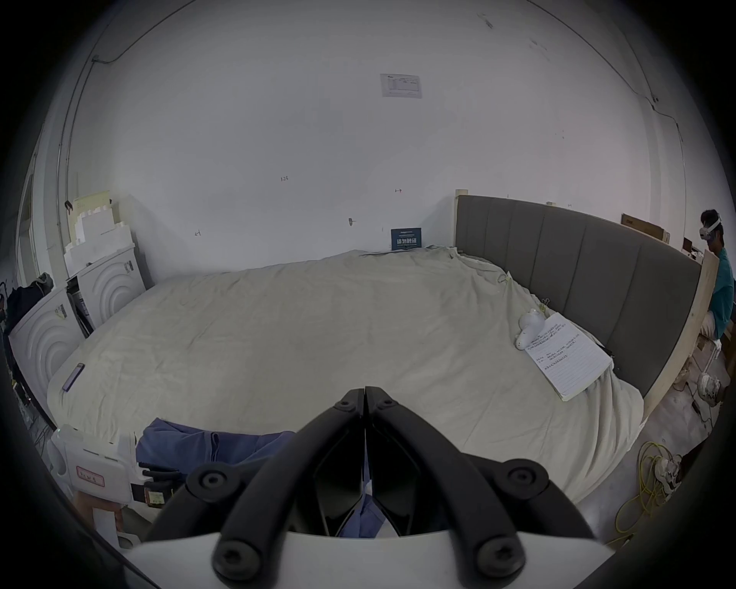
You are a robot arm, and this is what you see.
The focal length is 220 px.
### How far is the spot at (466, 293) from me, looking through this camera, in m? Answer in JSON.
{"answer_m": 0.632}

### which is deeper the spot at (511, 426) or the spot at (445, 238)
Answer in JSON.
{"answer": "spot at (445, 238)"}

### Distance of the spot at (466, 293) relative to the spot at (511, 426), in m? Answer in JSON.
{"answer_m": 0.433}

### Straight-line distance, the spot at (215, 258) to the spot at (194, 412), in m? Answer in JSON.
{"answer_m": 1.154}

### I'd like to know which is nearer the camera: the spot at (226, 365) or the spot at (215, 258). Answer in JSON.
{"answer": "spot at (226, 365)"}

